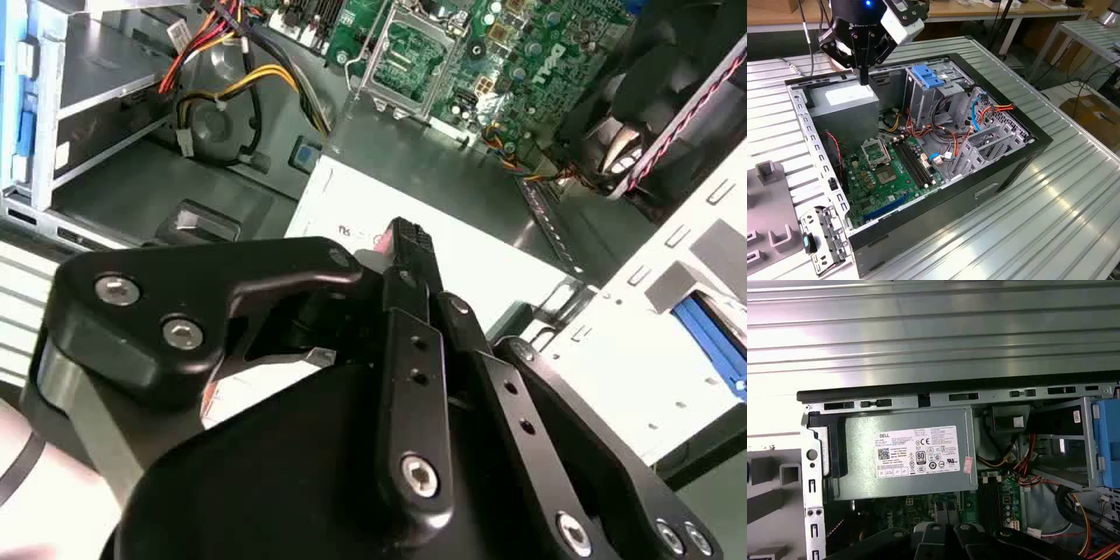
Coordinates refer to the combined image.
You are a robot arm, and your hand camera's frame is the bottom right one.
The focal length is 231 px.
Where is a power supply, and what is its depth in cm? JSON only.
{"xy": [904, 456], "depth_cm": 21.4}
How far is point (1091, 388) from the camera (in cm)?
21.5
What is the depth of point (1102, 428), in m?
0.21
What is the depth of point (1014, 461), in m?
0.36
